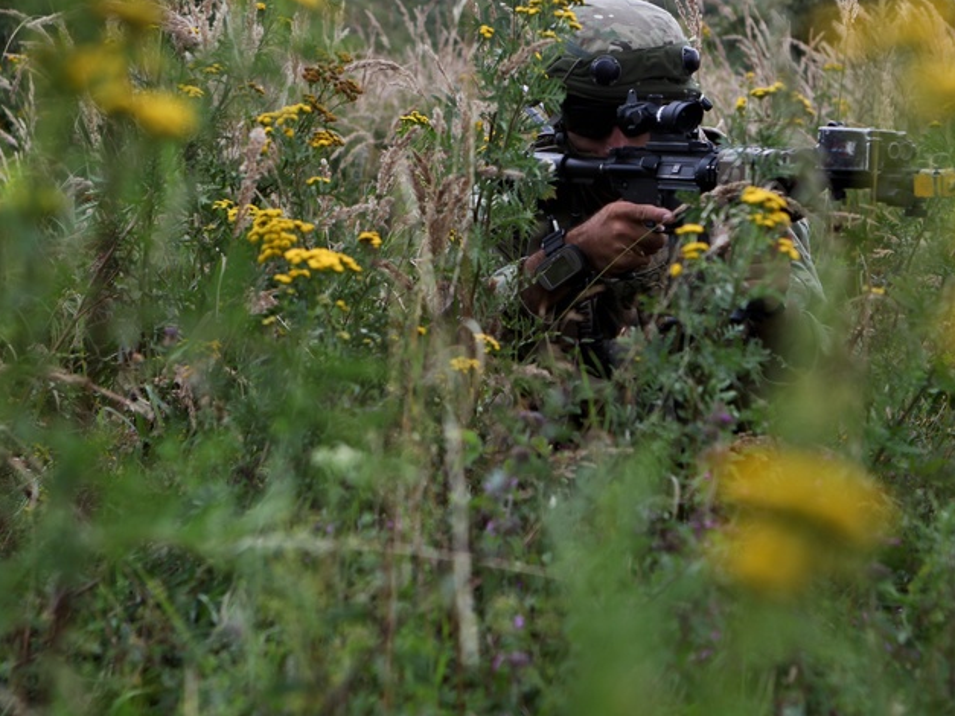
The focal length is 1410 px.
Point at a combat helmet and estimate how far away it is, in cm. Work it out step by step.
Position in the image: (625, 52)
Edges: (562, 47), (698, 60)
Size in the image = sqrt((698 - 562)^2 + (60 - 47)^2) = 137 px
Real size: about 25.1 cm
Distance from the camera = focal length * real size / size in the image = 1410 * 25.1 / 137 = 258.3 cm
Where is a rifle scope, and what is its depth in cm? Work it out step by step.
Position in the image: (661, 115)
Edges: (616, 118), (709, 108)
Size in the image = sqrt((709 - 616)^2 + (118 - 108)^2) = 94 px
Real size: about 15.0 cm
Distance from the camera = focal length * real size / size in the image = 1410 * 15.0 / 94 = 225.0 cm
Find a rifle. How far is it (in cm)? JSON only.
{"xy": [719, 163], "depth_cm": 211.4}
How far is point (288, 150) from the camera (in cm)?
223.9
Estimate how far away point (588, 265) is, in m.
2.337
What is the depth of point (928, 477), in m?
1.880
